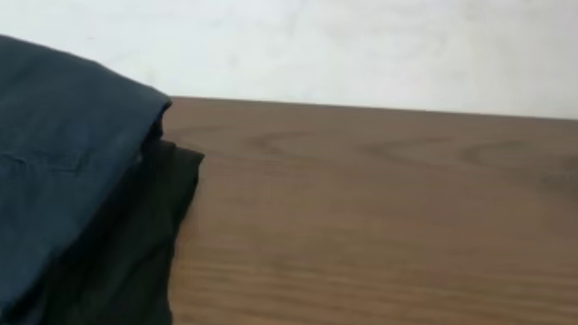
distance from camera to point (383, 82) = 24.0 inches
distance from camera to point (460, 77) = 24.3 inches
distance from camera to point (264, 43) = 22.7 inches
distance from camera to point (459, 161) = 21.3 inches
